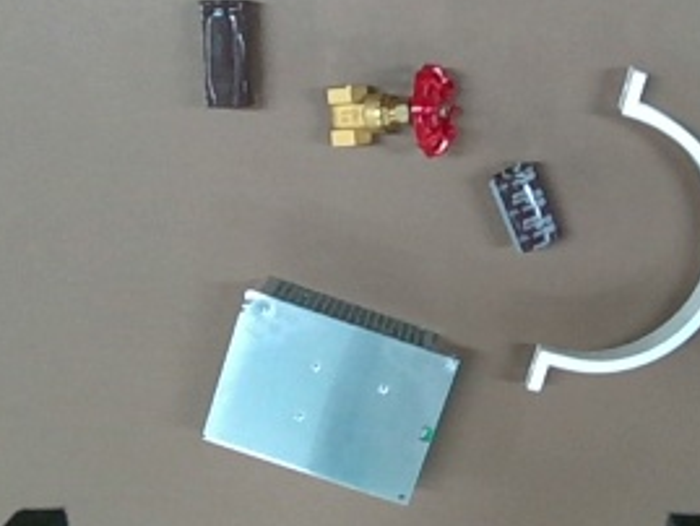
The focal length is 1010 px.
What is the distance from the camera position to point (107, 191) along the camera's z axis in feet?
2.06

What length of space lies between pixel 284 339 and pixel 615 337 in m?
0.20

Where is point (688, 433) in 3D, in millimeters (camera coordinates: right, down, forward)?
(212, 106, 623)

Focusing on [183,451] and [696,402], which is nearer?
[696,402]

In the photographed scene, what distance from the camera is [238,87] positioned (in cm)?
58.0

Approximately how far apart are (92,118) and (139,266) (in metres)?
0.10

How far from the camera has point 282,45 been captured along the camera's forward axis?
0.59 meters

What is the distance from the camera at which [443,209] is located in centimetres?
60.6

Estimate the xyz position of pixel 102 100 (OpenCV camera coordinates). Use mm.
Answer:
(-147, -98, 613)

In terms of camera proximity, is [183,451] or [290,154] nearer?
[290,154]

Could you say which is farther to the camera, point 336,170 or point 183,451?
point 183,451

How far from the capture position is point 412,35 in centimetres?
58.2

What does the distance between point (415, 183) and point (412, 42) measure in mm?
84

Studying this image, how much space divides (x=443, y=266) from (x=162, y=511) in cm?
24.5

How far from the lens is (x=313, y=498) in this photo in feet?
2.17

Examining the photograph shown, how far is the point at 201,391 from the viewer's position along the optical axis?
653 millimetres

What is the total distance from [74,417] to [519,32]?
1.214ft

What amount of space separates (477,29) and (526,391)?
0.736ft

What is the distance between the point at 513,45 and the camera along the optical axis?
0.58m

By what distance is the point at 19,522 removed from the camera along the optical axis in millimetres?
158

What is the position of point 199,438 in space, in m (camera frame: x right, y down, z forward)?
(-0.094, 0.111, 0.661)
